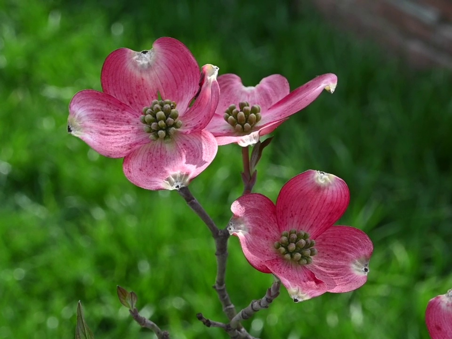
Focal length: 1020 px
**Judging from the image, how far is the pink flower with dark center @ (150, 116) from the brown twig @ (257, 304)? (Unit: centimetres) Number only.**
11.1

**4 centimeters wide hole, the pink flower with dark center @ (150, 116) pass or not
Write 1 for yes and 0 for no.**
0

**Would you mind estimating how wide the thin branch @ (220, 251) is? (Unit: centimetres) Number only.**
0.6

